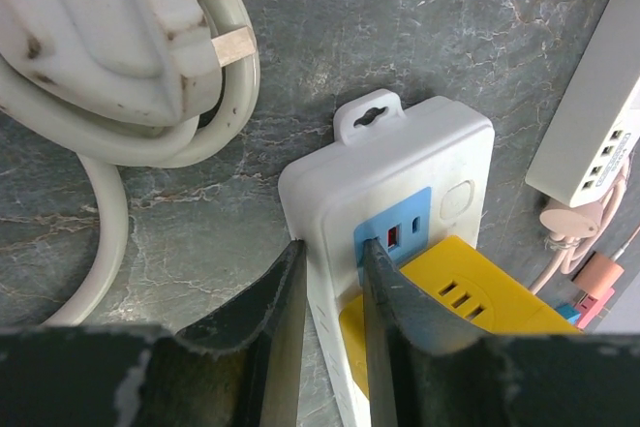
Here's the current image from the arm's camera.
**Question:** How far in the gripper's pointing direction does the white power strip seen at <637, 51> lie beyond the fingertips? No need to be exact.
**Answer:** Close to 10 cm.

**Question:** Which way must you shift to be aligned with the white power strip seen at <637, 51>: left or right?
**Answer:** That's right.

